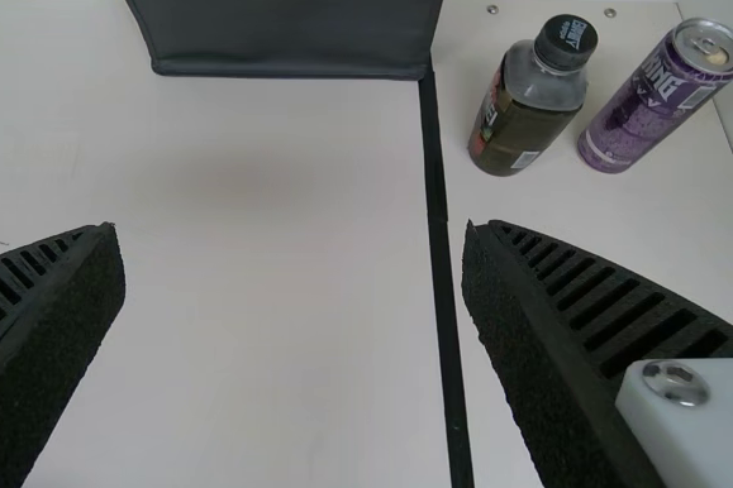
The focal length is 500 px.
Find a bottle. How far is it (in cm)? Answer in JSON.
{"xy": [537, 91], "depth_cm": 38.3}
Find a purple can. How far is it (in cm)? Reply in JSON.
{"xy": [689, 66], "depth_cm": 36.7}
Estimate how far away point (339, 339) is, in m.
0.425
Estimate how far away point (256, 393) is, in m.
0.405
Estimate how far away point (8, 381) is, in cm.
7.0
